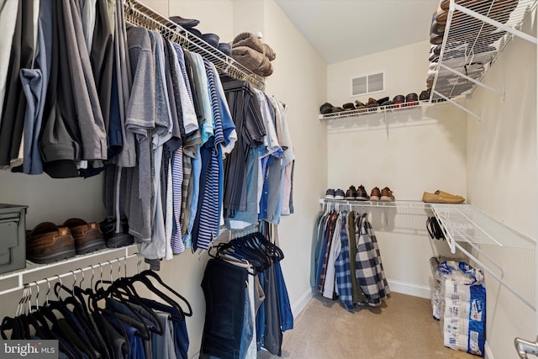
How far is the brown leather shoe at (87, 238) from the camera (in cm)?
83.4
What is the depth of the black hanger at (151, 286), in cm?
102.0
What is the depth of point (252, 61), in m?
1.586
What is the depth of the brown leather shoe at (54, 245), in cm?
75.3
